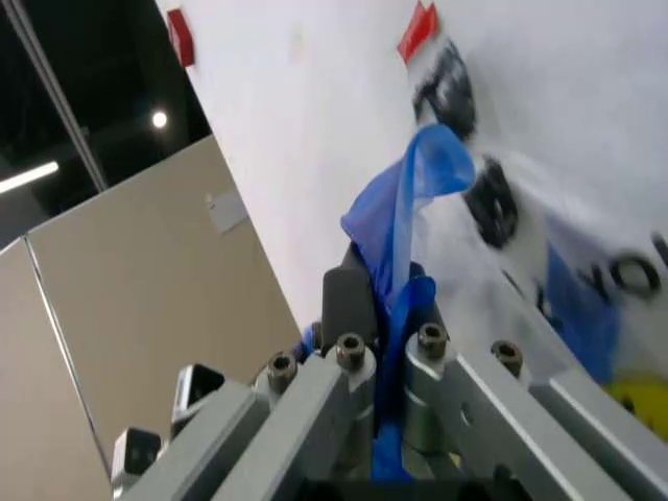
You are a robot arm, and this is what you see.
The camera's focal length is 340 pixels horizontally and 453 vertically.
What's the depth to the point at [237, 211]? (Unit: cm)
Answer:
It's 244.7 cm away.
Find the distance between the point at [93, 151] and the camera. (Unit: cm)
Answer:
Around 409.1 cm.
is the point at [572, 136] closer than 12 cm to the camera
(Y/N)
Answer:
N
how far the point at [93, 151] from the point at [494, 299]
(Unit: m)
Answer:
That's roughly 4.916 m.
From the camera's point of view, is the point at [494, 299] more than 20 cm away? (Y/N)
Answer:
Y
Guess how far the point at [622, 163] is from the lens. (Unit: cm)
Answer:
About 25.1 cm from the camera.
